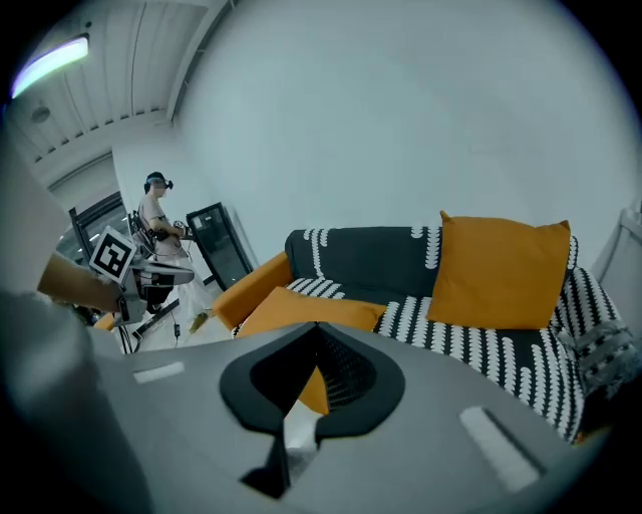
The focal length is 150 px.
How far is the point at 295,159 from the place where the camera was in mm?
772

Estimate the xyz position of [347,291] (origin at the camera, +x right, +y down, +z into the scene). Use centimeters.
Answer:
(13.7, 18.5, 77.1)

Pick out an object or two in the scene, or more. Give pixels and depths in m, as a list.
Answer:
- backrest (366,263): 0.721 m

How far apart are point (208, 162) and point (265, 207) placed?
44.46 inches

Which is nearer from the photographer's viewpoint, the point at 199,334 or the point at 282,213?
the point at 282,213

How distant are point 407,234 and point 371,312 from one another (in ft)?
1.189

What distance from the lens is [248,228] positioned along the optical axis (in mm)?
1376

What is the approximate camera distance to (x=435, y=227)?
1.726 ft

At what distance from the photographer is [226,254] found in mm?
1457

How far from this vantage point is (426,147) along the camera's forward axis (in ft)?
1.412

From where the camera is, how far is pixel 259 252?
4.741 feet

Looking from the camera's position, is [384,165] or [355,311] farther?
[384,165]

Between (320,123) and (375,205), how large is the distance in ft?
1.600

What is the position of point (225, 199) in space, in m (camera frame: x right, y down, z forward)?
(-0.997, -0.591, 1.374)

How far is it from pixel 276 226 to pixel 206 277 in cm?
184.1

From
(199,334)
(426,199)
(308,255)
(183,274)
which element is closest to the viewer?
(183,274)

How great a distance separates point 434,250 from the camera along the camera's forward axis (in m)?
0.520

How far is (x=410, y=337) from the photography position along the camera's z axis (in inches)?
17.64
